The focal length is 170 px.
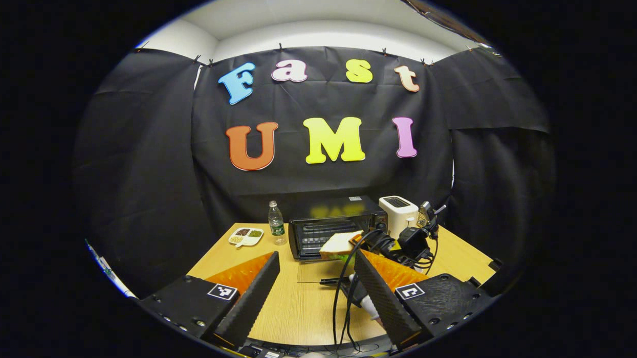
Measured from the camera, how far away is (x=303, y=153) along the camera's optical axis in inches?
34.32

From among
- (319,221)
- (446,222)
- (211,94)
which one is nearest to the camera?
(319,221)

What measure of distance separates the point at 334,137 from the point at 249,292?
88.7cm

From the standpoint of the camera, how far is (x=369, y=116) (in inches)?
34.73

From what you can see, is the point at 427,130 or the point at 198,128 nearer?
the point at 198,128

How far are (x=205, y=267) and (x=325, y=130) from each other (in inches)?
36.85

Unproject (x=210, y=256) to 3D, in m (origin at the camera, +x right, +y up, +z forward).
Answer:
(-0.443, -0.351, 0.482)

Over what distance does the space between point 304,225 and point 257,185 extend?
15.09 inches

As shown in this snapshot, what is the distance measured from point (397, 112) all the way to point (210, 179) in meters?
1.232

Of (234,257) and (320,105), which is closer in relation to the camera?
(234,257)

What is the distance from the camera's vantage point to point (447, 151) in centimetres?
83.7

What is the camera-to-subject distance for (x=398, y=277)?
0.269 feet

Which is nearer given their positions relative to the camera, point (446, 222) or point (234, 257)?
point (234, 257)

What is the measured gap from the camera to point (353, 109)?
0.874 meters

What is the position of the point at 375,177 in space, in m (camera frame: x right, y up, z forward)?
(0.323, 0.013, 0.891)

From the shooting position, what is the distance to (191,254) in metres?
0.629

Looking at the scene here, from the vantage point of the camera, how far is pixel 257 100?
80.5 centimetres

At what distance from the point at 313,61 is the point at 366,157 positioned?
78.6 cm

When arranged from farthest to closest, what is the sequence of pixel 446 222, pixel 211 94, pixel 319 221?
pixel 446 222 → pixel 211 94 → pixel 319 221

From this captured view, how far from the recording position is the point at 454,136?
0.787 m

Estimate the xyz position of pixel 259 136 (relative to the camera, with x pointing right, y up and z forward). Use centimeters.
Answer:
(-32.8, 26.7, 83.7)

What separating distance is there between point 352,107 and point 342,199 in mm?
632

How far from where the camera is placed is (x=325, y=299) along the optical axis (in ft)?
1.058
